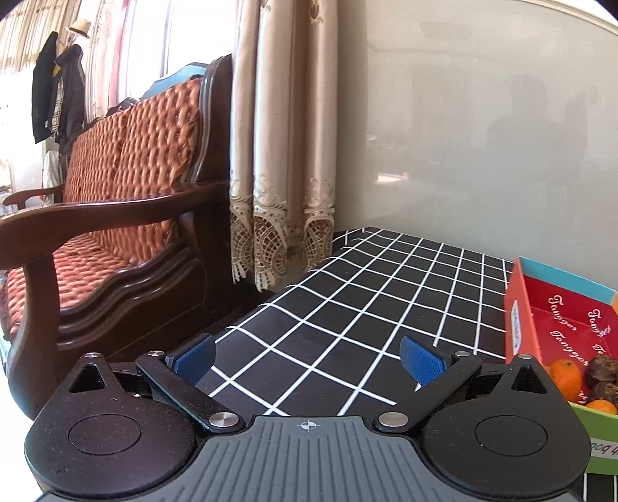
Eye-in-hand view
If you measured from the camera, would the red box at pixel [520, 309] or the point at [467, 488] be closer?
point at [467, 488]

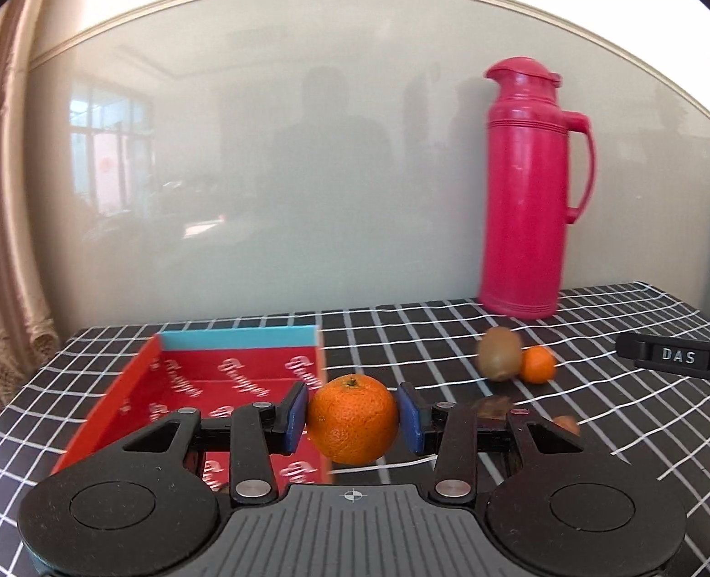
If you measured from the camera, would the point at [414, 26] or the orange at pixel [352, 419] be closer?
orange at pixel [352, 419]

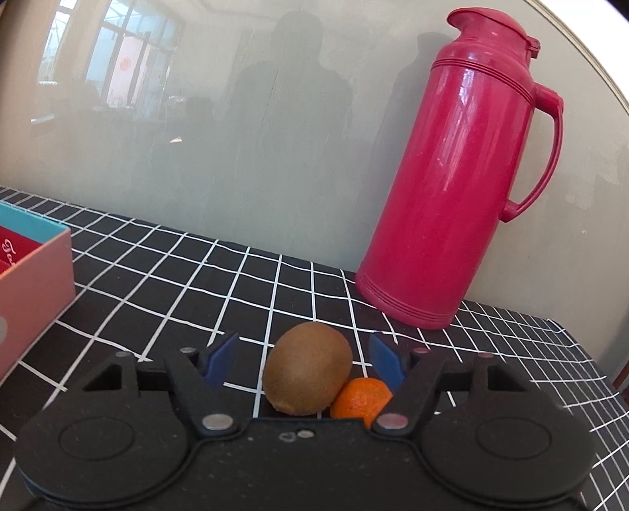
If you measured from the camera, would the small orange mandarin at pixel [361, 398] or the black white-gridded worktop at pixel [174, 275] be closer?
small orange mandarin

